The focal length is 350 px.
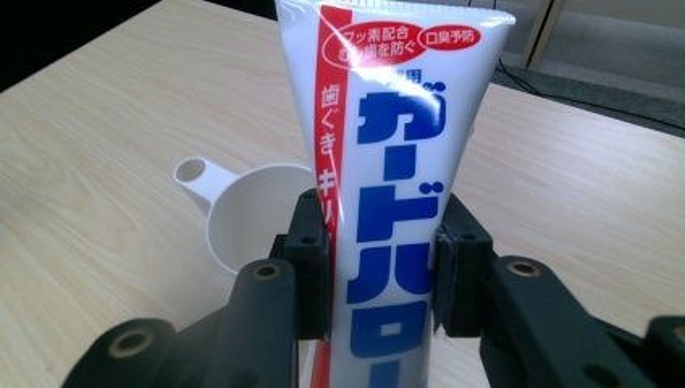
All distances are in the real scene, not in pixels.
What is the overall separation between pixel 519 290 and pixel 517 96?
364mm

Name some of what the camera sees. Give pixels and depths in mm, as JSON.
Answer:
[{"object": "toothpaste tube", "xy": [396, 162], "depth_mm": 77}]

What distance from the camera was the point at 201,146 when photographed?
14.78 inches

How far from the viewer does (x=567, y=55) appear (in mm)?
1333

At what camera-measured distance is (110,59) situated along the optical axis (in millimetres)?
502

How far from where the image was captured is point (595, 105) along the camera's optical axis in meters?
1.222

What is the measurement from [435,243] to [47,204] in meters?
0.417

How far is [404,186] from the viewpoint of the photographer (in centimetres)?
7.9

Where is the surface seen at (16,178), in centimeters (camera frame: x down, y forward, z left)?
(-1.6, 38.0, 35.4)

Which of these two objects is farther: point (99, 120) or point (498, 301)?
point (99, 120)

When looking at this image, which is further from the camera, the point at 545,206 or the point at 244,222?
the point at 545,206

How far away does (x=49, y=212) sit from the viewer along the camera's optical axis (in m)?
0.345

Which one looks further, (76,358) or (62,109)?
(62,109)

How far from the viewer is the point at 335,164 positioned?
78mm

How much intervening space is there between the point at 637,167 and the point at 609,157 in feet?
0.070

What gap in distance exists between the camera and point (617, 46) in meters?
1.246

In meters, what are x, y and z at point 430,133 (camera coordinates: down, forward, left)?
(-0.013, 0.076, -0.019)

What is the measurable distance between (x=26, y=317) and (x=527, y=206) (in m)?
0.421
